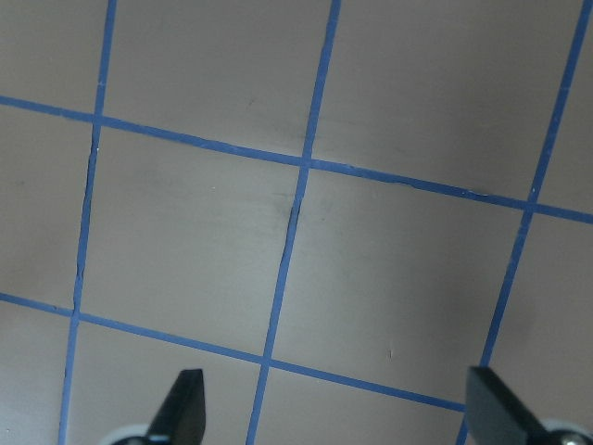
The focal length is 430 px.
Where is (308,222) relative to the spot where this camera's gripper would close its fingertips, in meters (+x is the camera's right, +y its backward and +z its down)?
(-0.003, -0.315, -0.057)

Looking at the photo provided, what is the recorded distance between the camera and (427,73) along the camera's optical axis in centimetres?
43.9

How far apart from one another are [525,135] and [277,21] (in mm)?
282

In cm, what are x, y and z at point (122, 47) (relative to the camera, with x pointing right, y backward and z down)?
(-19.5, -46.9, -19.1)

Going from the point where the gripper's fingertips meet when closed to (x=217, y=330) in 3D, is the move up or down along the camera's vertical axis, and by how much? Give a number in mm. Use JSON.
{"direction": "down", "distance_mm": 70}

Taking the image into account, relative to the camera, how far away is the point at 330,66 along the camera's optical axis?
1.470ft

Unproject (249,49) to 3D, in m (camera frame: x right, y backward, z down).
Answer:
(-0.054, -0.454, -0.183)

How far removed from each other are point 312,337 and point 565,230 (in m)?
0.30

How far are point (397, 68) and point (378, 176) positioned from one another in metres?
0.11

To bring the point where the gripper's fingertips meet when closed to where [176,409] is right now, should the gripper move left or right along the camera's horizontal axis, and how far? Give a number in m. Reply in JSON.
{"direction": "left", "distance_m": 0.046}

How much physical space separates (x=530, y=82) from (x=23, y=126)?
1.828 ft

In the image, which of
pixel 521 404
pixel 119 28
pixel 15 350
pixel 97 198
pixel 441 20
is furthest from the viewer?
pixel 15 350

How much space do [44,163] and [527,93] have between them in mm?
537

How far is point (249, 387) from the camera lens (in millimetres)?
514

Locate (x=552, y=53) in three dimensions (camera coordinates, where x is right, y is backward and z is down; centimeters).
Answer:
(25.0, -42.3, -16.7)

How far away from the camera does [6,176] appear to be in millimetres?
507

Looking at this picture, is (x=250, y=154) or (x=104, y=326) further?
(x=104, y=326)

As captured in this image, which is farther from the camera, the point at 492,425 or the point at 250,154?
the point at 250,154

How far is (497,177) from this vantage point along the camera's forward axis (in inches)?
17.59

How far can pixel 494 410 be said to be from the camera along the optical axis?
0.409 feet

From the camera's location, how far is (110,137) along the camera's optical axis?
48.6cm

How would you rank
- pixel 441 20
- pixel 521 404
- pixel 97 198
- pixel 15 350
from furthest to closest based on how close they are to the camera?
pixel 15 350 > pixel 97 198 > pixel 441 20 > pixel 521 404

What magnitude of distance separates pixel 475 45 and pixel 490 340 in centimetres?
31.3

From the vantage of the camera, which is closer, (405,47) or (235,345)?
(405,47)

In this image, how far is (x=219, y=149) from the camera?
0.47 metres

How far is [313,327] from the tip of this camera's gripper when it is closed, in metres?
0.34

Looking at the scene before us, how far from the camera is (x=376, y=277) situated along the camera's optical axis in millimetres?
477
